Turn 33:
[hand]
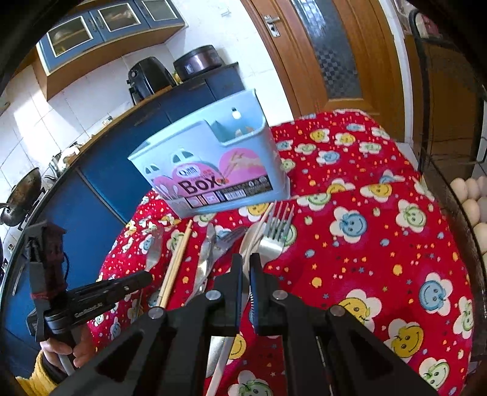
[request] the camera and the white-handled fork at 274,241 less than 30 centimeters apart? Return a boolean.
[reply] true
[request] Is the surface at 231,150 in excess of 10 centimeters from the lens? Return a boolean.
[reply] true
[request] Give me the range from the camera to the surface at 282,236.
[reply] around 19.0 centimeters
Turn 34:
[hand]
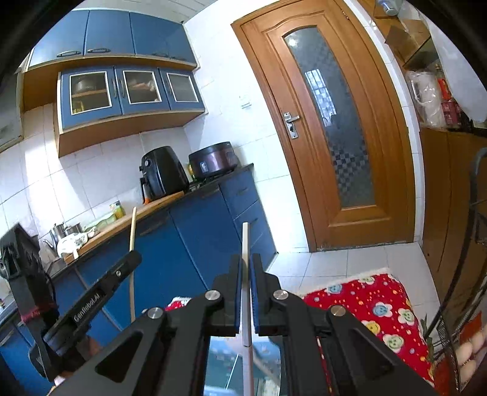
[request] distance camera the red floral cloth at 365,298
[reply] around 26.6 centimeters
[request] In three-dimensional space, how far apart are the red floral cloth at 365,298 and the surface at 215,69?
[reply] around 158.9 centimeters
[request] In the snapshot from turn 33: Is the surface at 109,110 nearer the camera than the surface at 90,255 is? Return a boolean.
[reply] false
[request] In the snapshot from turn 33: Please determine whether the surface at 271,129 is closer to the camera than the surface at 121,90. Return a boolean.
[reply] true
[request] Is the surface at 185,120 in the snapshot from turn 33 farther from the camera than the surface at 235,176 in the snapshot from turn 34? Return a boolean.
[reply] false
